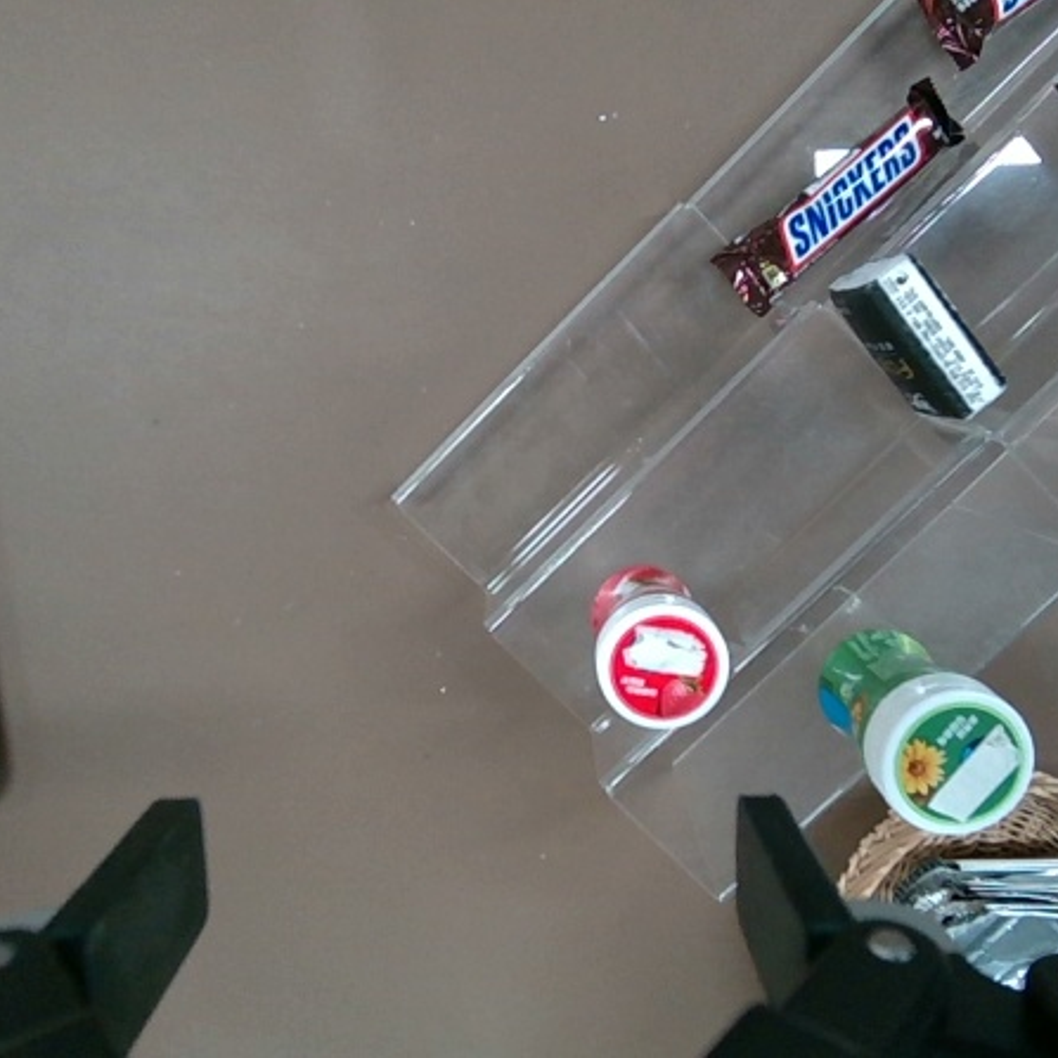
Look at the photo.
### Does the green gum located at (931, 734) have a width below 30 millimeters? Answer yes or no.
No.

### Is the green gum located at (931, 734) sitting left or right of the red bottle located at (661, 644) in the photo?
right

